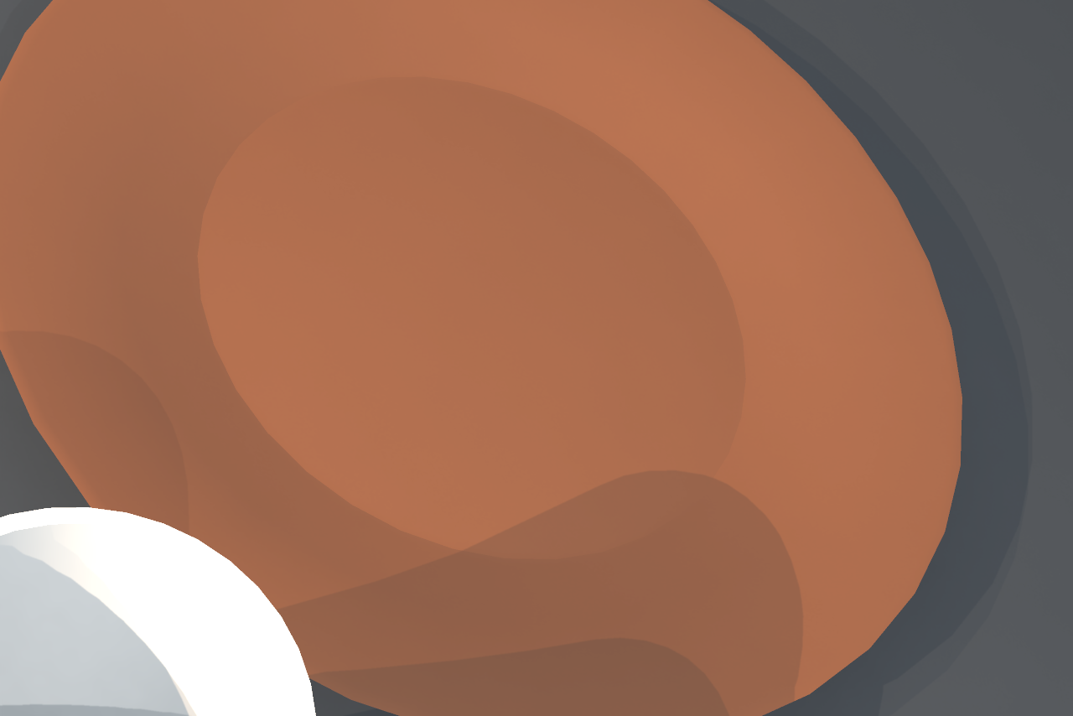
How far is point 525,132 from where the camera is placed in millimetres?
520

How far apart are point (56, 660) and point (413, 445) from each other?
0.137 m

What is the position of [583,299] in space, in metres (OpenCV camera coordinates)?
(0.013, -0.016, 0.493)

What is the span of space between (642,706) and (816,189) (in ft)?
0.606

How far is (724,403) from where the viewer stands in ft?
1.612

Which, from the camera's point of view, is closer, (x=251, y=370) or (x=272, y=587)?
(x=272, y=587)

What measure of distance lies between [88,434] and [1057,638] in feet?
0.867

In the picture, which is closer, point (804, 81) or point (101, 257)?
point (101, 257)

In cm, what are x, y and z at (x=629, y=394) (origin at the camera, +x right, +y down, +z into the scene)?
(2.5, 1.0, 48.1)

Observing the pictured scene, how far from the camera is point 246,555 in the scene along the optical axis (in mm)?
401

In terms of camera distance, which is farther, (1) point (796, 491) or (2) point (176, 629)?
(1) point (796, 491)

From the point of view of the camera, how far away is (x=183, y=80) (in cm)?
47.6

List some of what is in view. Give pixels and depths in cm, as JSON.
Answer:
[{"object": "plate", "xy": [484, 339], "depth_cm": 47.4}]

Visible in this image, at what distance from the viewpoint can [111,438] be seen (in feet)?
1.318

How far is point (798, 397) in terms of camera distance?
0.496m

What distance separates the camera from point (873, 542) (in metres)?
0.464

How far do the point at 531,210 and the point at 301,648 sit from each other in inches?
6.43

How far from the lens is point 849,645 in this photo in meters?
0.438
